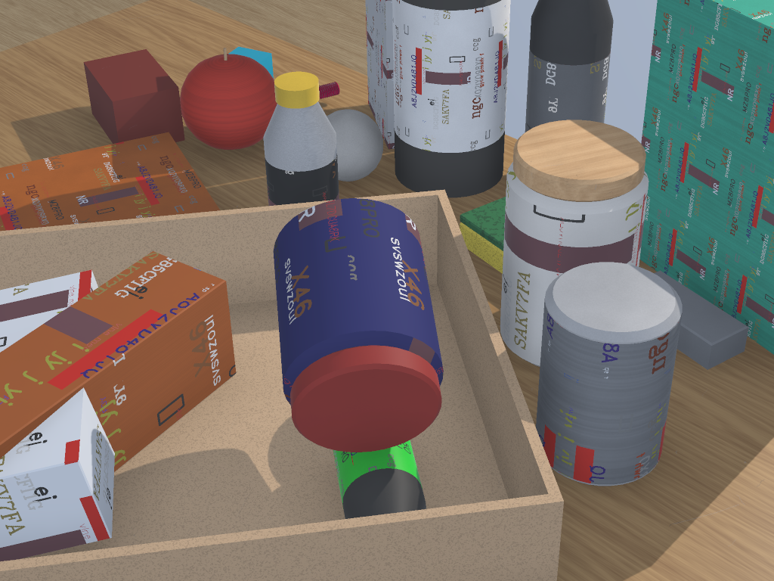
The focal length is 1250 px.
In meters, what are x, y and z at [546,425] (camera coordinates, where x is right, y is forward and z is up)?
(0.091, 0.712, -0.077)

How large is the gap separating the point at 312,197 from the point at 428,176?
0.454ft

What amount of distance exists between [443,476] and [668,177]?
27.4 cm

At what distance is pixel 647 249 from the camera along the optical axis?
0.893 meters

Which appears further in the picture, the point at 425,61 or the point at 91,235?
the point at 425,61

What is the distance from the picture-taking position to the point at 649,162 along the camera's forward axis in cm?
86.1

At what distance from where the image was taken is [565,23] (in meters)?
0.894

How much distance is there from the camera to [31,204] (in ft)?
3.112

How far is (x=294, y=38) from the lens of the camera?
323.5 cm

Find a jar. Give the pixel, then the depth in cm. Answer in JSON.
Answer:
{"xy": [566, 215], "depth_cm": 72.9}

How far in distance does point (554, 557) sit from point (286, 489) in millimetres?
169

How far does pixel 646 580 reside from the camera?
657 millimetres

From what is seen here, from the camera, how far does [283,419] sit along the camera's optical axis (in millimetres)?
763

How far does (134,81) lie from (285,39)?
7.316ft

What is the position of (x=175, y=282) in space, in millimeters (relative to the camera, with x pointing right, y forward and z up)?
(-128, 757, 5)

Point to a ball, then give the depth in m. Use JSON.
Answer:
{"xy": [356, 144], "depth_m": 0.968}

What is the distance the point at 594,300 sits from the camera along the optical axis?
0.676m

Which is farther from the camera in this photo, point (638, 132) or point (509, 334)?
point (638, 132)

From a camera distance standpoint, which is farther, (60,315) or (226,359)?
(226,359)
